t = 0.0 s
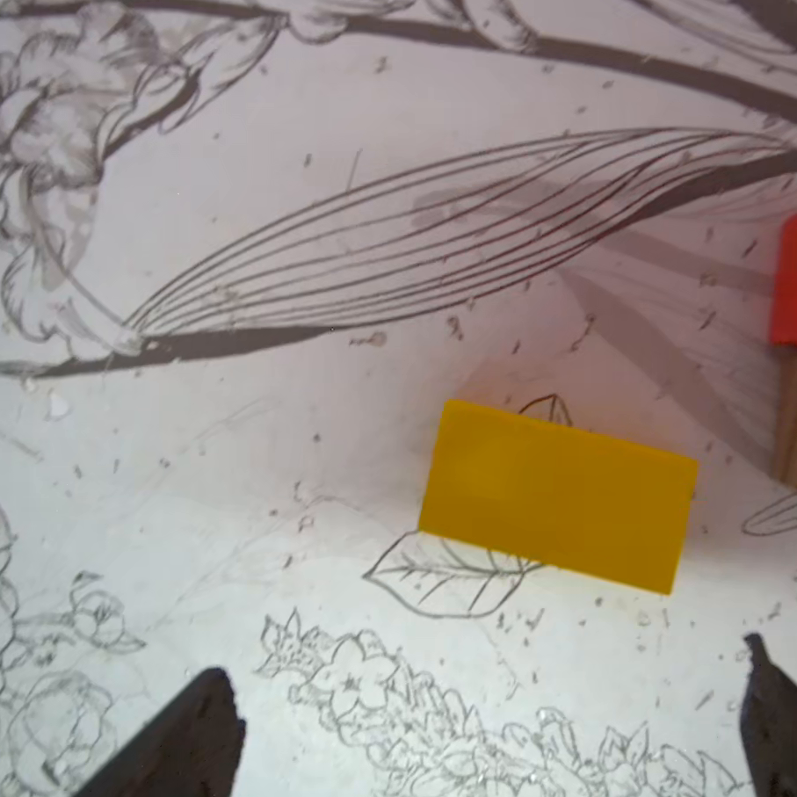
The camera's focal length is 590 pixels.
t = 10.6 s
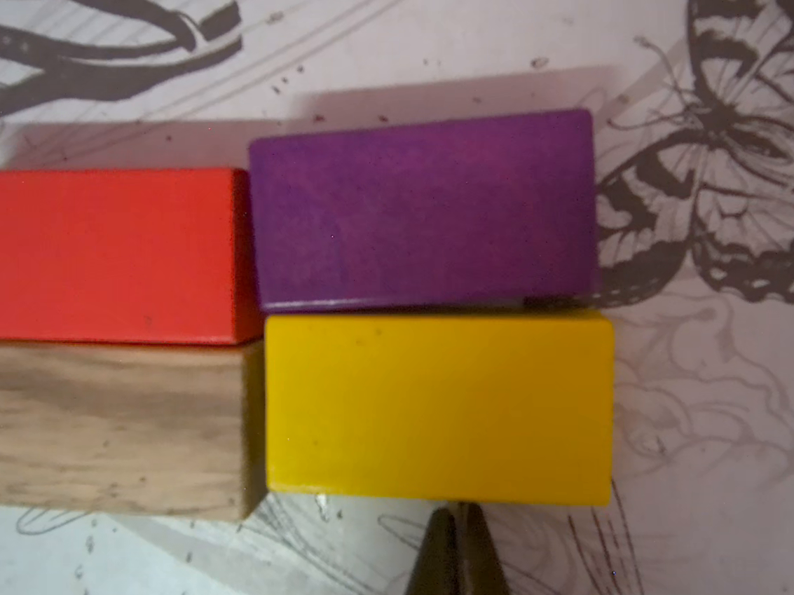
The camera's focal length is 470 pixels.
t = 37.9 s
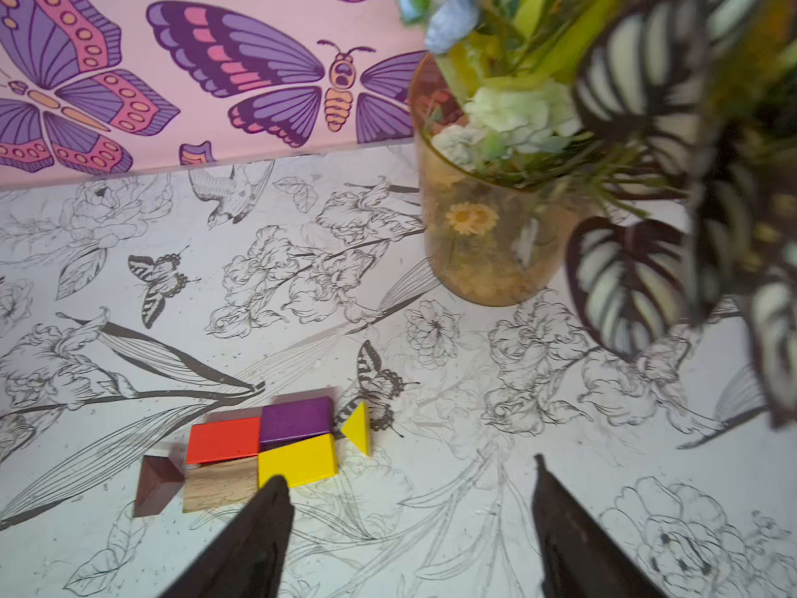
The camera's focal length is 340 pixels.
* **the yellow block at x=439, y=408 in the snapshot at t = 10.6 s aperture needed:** 30 millimetres
